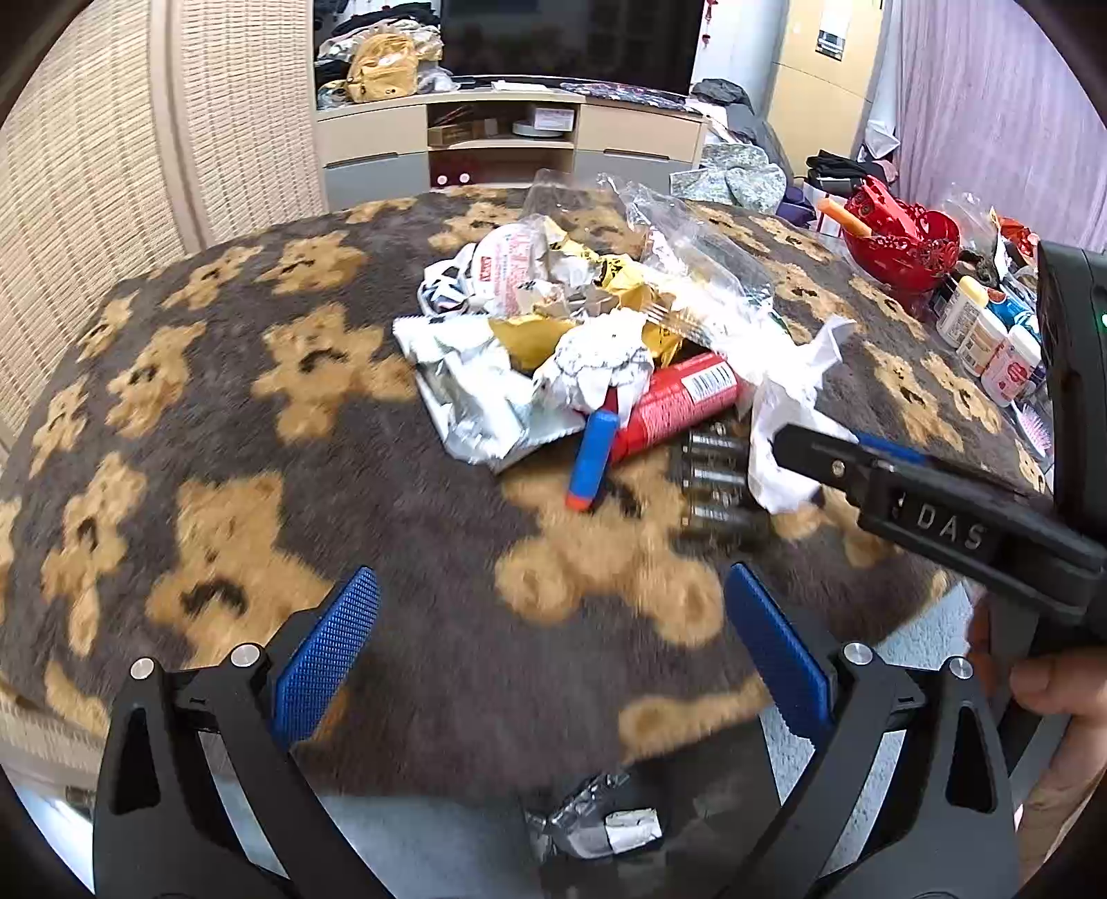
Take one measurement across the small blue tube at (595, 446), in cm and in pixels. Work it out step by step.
Physical size ≈ 4.6 cm
Opposite edges: (574, 510), (607, 410)
Apparent size = √((607 - 574)² + (510 - 410)²) = 105 px
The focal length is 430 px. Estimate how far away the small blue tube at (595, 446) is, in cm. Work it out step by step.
Depth = focal length · physical size / apparent size = 430 · 4.6 / 105 = 18.8 cm
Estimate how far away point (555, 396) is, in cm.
17.4
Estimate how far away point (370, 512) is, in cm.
17.6
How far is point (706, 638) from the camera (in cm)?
15.4
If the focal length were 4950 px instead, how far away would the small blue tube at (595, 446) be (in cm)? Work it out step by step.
Depth = focal length · physical size / apparent size = 4950 · 4.6 / 105 = 216.9 cm
